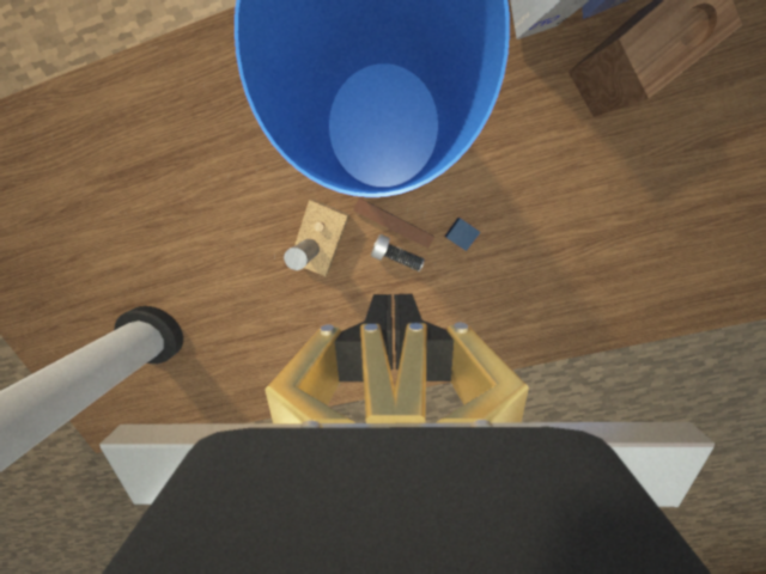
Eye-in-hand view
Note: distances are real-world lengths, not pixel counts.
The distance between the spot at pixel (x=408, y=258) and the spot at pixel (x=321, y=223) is 12 cm.
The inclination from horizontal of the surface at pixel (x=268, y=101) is 90°.
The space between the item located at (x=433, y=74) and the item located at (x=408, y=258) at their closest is 5 cm.
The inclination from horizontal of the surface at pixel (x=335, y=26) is 89°.
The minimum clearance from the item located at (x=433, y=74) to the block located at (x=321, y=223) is 4 cm.
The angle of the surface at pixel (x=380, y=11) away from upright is 1°.
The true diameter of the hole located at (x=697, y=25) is 3 cm.
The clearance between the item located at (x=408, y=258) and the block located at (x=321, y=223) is 4 cm.
